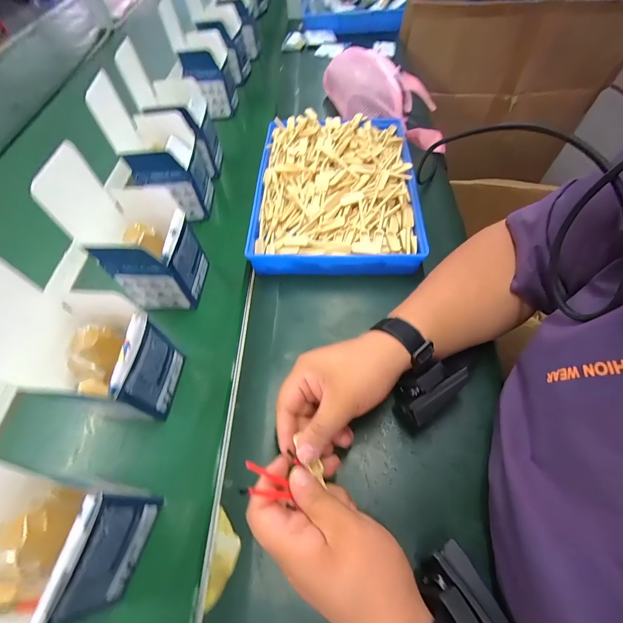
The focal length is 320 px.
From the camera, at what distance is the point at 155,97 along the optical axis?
0.500m

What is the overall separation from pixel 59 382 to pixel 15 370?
1.57 inches

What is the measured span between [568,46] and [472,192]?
0.476 metres

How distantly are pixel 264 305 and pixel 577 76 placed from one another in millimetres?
1138

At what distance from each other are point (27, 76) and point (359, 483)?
1.132 meters

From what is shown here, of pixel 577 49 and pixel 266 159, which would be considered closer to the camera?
pixel 266 159

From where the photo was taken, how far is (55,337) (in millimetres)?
294

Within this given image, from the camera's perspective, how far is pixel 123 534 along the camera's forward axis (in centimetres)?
25.0

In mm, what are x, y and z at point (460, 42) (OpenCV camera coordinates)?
(370, -671, 786)

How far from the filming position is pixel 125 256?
0.328 metres

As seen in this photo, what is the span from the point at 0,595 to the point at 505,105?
1.354m

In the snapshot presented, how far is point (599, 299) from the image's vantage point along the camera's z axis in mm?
231

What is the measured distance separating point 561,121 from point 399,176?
101.9 centimetres

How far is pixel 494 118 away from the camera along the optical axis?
3.228 feet

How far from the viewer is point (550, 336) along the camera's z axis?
0.820ft

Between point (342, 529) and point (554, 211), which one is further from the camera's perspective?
point (554, 211)

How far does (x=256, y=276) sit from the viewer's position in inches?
17.26

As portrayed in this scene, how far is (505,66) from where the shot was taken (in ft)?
2.868

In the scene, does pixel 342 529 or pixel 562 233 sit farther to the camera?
pixel 562 233

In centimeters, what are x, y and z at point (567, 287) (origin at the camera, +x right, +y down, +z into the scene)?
(22.3, -2.0, 27.5)

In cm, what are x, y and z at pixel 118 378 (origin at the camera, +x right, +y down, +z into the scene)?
(-16.6, 5.8, 27.1)

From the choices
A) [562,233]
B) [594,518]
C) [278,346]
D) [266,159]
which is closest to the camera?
[594,518]

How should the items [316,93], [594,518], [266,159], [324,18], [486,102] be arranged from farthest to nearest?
[486,102]
[324,18]
[316,93]
[266,159]
[594,518]
